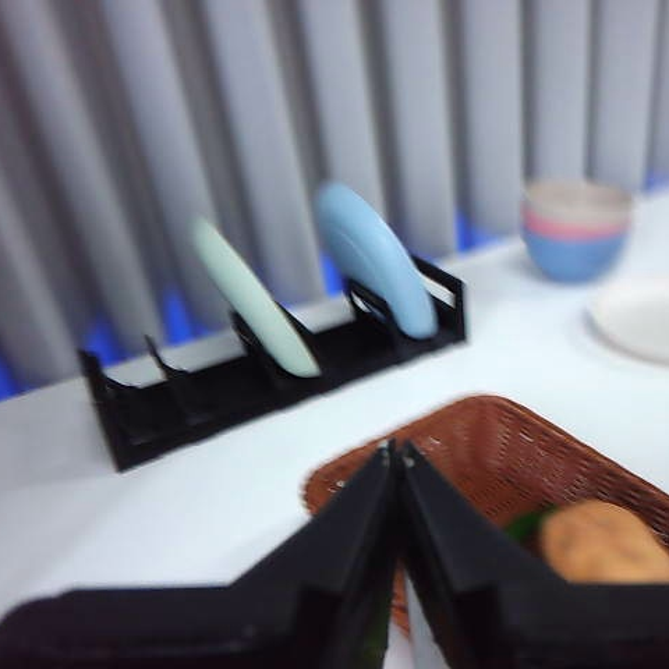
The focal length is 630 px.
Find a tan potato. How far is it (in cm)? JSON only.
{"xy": [595, 542], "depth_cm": 35.8}
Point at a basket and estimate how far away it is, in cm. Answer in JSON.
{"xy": [508, 459], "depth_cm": 51.4}
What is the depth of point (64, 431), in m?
0.64
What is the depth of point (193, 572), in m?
0.47
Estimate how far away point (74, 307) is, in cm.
75.5
